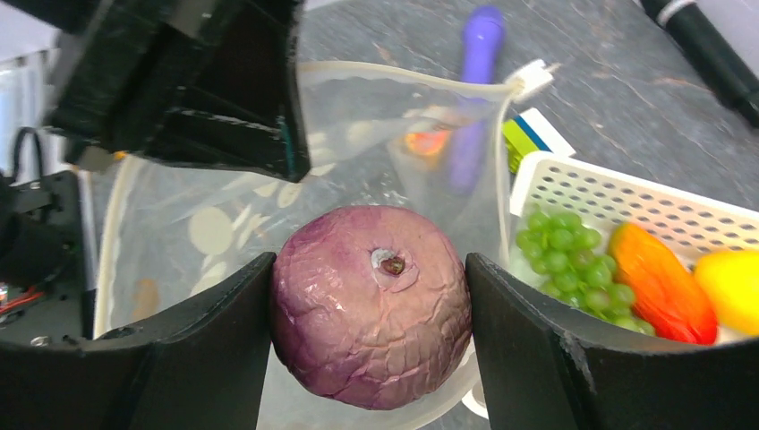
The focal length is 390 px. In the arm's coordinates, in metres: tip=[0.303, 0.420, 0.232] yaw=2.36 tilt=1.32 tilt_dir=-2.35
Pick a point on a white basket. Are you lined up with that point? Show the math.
White basket: at (626, 198)
Spot straight below the gripper: (373, 259)
Gap right in the image ≈ 0.207 m
Gap up in the image ≈ 0.101 m
Image right, in the arm's axes = (cos(yaw), sin(yaw)) = (cos(2.36), sin(2.36)) = (-0.710, 0.704)
Image up, in the arm's axes = (-sin(yaw), cos(yaw)) = (-0.704, -0.710)
Move = gap right × image right + gap up × image up = 0.207 × (-0.710, 0.704) + 0.101 × (-0.704, -0.710) = (-0.218, 0.074) m
Target = tip + move = (0.303, 0.420) + (-0.218, 0.074) = (0.085, 0.494) m
Distance to move = √((-0.218)² + 0.074²) = 0.230 m
Lined up (within 0.02 m)? 0.230 ≥ 0.02, so no
